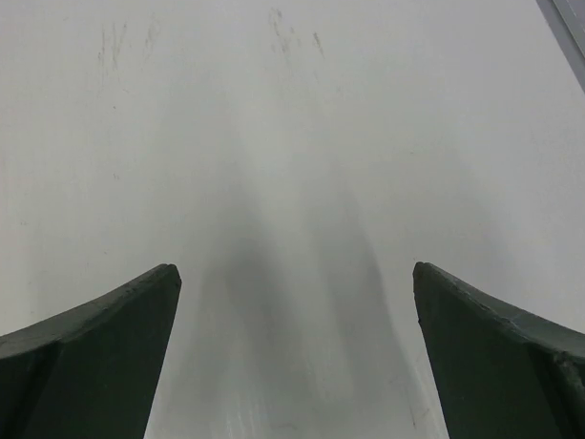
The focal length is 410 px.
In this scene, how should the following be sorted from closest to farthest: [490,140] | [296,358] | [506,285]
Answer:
[296,358] → [506,285] → [490,140]

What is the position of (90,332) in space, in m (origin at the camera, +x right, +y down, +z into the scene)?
(-0.043, 0.024, 0.087)

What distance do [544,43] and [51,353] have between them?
0.303 metres

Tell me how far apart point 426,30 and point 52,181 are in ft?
0.734

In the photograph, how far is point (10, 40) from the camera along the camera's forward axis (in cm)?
21.8

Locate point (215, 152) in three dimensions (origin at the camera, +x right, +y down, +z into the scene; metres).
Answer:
(-0.038, -0.034, 0.207)

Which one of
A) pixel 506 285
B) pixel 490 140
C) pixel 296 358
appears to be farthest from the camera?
pixel 490 140

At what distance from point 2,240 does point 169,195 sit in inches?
2.91

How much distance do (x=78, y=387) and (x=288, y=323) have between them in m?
0.107

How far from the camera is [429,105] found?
0.754 ft

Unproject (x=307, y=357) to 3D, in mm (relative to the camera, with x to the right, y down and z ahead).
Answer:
(7, 59, 177)

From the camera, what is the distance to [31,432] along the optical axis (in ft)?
0.226

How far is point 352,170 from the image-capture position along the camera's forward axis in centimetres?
21.1

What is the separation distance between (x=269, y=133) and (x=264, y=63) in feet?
0.146

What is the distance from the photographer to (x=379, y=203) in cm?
20.6

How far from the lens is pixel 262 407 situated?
16.8 cm

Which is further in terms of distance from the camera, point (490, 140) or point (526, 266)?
point (490, 140)

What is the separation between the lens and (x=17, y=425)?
6.5 cm

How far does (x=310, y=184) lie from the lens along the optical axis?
8.09 inches

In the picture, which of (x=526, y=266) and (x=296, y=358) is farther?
(x=526, y=266)

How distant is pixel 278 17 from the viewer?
0.241m

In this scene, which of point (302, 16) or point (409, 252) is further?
point (302, 16)

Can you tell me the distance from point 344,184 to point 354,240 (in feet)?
0.097
